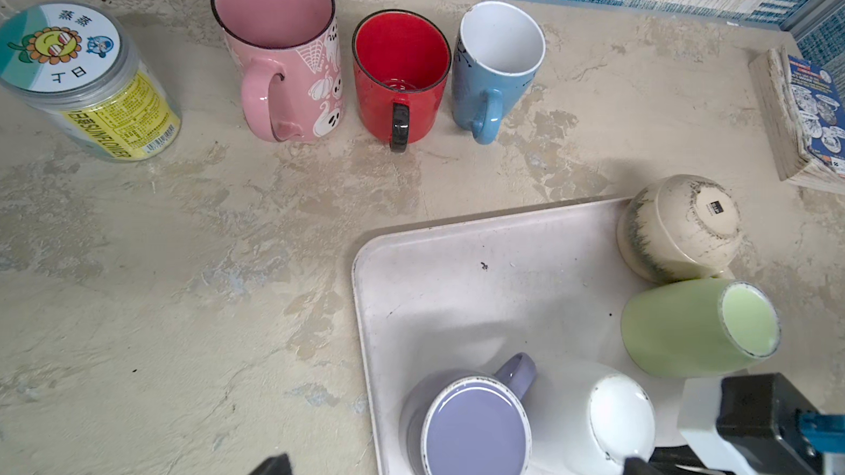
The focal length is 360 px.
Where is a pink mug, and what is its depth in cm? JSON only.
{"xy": [273, 6], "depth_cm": 31.0}
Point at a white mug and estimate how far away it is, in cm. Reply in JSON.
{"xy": [589, 406], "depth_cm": 23.1}
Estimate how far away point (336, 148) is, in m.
0.37
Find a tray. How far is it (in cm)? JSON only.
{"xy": [471, 292], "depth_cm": 35.0}
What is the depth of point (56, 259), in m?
0.29
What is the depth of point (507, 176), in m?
0.41
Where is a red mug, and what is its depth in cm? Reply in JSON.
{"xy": [402, 50], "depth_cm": 37.0}
